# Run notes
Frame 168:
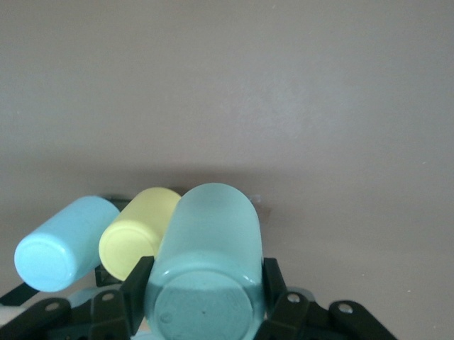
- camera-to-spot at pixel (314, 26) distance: 13.9 inches
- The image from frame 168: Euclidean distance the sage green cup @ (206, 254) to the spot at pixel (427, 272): 16.0 inches
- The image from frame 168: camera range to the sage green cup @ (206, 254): 4.6 inches
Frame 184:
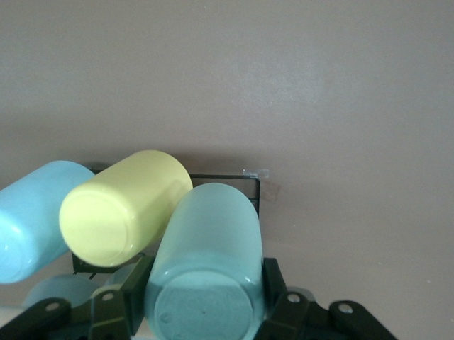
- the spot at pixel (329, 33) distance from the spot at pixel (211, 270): 11.3 inches
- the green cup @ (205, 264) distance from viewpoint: 4.7 inches
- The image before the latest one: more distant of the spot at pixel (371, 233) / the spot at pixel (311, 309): the spot at pixel (371, 233)
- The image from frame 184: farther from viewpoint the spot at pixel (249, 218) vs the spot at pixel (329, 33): the spot at pixel (329, 33)
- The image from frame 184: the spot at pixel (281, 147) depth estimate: 12.6 inches
